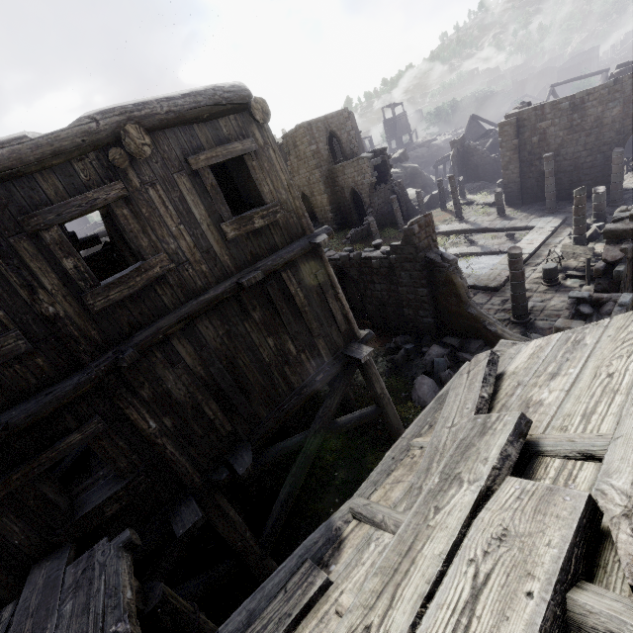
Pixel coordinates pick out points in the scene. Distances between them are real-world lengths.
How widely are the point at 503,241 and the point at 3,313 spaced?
25.1m

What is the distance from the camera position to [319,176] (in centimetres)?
3162

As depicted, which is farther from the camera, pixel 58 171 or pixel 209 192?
pixel 209 192

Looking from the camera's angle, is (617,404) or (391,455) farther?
(391,455)

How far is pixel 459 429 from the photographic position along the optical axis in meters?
2.76

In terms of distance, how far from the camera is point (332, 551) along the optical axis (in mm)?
2617

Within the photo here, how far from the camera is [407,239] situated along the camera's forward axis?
11.8 meters

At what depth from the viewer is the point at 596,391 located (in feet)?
7.44

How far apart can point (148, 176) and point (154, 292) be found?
5.79 ft

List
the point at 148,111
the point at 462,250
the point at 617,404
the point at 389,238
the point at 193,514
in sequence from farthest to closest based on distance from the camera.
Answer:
the point at 389,238 → the point at 462,250 → the point at 193,514 → the point at 148,111 → the point at 617,404

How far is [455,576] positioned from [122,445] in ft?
16.7

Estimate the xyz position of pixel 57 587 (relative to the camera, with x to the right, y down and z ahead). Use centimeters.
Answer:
(-296, 310, 362)

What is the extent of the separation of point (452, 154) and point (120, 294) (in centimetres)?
4140

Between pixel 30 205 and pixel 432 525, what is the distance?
18.4 ft

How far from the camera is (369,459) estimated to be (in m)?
9.74

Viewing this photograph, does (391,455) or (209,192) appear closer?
(391,455)

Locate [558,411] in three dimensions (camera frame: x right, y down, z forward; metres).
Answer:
(1.79, 0.71, 2.34)

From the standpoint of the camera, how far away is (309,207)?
3678 centimetres

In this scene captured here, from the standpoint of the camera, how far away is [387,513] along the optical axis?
8.21 ft

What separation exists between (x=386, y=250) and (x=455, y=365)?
17.4 feet

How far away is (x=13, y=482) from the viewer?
4152mm

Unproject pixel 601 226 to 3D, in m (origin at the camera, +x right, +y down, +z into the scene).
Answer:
(15.48, -4.91, 17.17)

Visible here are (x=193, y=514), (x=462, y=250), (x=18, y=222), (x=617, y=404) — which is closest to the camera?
(x=617, y=404)
